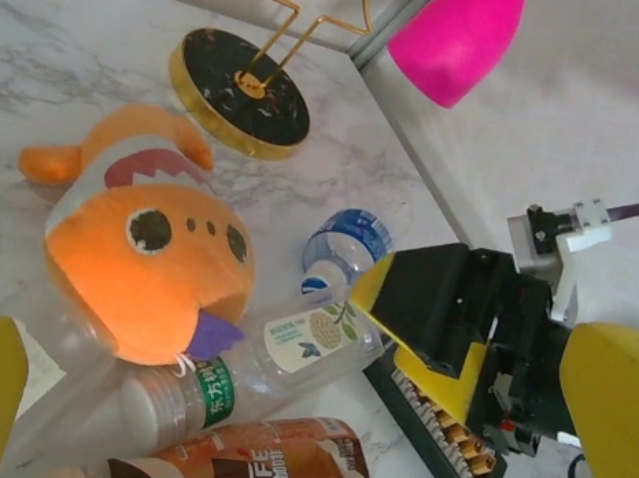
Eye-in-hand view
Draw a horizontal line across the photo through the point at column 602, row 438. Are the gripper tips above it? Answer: Yes.
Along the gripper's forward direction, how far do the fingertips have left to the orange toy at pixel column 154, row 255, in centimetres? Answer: I'd say 13.3 cm.
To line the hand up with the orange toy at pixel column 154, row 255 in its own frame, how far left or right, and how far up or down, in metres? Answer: Go 0.066 m to the left and 0.082 m down.
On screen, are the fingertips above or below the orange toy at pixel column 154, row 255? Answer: The fingertips appear below the orange toy at pixel column 154, row 255 in the camera image.
